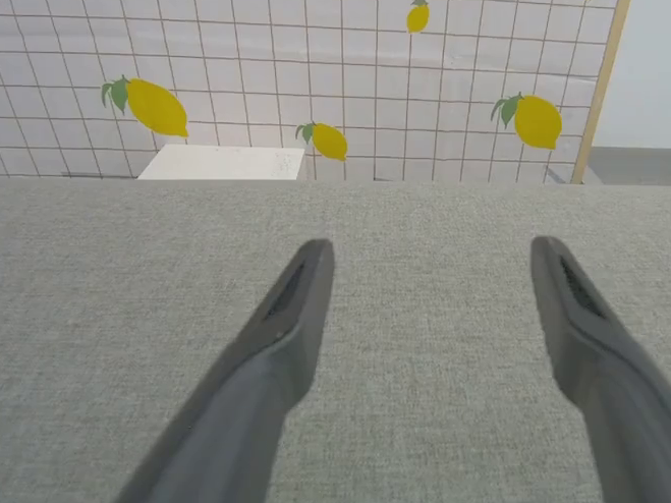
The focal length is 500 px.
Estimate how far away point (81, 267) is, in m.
0.224
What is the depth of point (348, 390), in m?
0.171
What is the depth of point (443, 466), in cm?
14.9
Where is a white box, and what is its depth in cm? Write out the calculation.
Position in the image: (226, 164)
Edge pixels: (151, 161), (302, 162)
Size in pixels = sqrt((302 - 151)^2 + (162 - 161)^2) = 151 px
Real size: about 22.8 cm
Depth = focal length * real size / size in pixels = 500 * 22.8 / 151 = 75.5 cm
